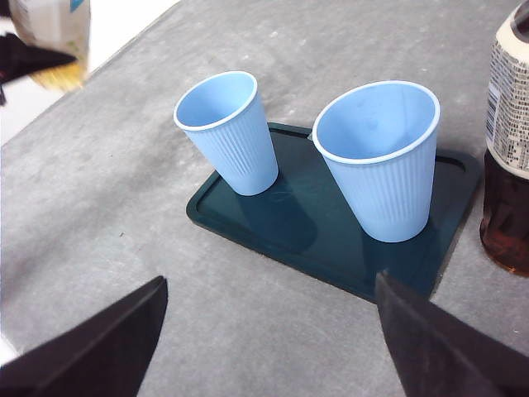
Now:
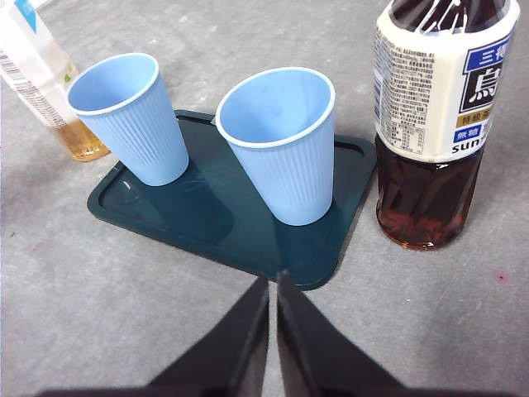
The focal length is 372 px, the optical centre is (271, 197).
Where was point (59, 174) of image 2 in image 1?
[161, 181]
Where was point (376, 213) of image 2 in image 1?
[480, 234]
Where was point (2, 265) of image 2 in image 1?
[112, 262]
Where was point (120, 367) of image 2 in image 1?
[213, 367]
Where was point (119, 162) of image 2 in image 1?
[215, 172]
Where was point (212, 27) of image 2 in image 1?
[301, 41]
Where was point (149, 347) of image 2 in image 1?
[239, 351]
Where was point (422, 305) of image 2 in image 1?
out of view
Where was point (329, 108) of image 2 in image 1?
[434, 124]
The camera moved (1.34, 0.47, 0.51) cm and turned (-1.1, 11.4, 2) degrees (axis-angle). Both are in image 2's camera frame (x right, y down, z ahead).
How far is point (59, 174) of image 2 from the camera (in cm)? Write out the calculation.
Same point in image 1: (161, 181)
Lens distortion: small
With the camera's turn undone = (161, 181) rotated by (1.1, -11.4, -2) degrees = (73, 178)
Parallax in x = 73 − 59 = 14 px
Pixels from centre = 73 − 271 = -198 px
Depth = (focal length × move right − pixels from centre × move ahead) ÷ parallax = (372 × 1.34 − (-198) × 0.51) ÷ 14 = (498.48 − (-100.98)) ÷ 14 = 599.46 ÷ 14 = 42.8 cm
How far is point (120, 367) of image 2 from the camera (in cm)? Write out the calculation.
Same point in image 1: (213, 367)
Lens distortion: small
With the camera's turn undone = (213, 367) rotated by (1.1, -11.4, -2) degrees = (141, 370)
Parallax in x = 141 − 120 = 21 px
Pixels from centre = 141 − 271 = -130 px
Depth = (focal length × move right − pixels from centre × move ahead) ÷ parallax = (372 × 1.34 − (-130) × 0.51) ÷ 21 = (498.48 − (-66.3)) ÷ 21 = 564.78 ÷ 21 = 26.9 cm
